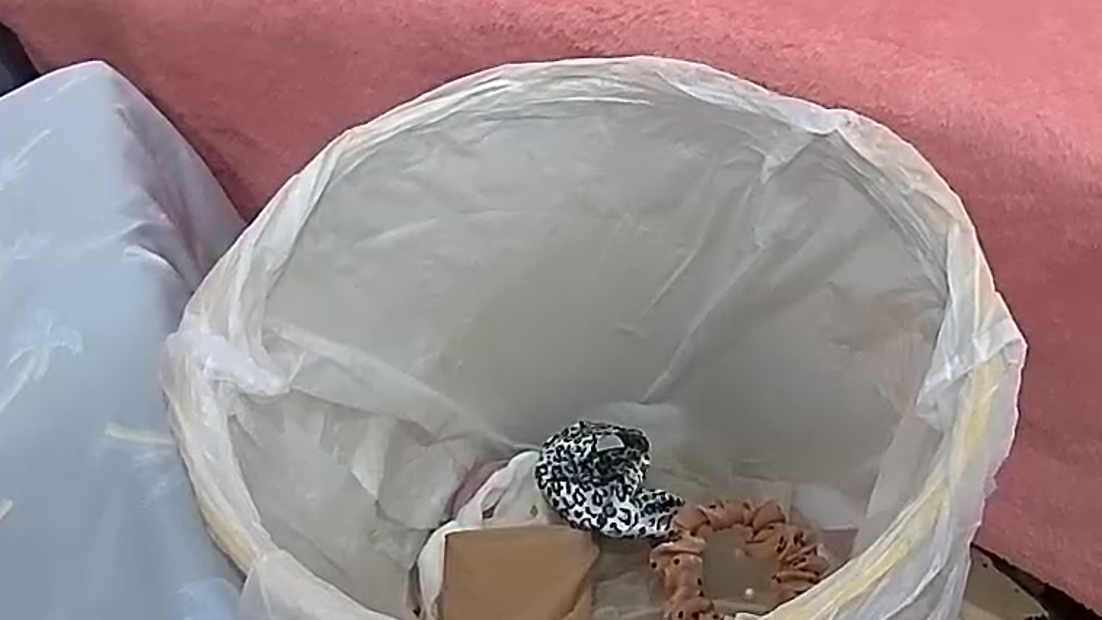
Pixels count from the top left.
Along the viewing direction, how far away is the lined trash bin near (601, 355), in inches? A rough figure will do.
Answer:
It's roughly 17 in from the lens.
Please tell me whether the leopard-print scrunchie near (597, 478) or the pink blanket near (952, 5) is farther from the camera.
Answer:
Farther: the leopard-print scrunchie
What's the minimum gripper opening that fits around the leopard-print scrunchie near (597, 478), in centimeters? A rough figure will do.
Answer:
Around 5 cm across.
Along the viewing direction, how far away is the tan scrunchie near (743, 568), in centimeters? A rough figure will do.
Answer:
Looks like 37 cm.
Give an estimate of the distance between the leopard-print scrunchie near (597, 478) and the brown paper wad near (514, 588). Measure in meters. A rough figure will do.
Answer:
0.07 m
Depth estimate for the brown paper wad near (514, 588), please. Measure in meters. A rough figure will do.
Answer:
It's roughly 0.37 m from the lens.
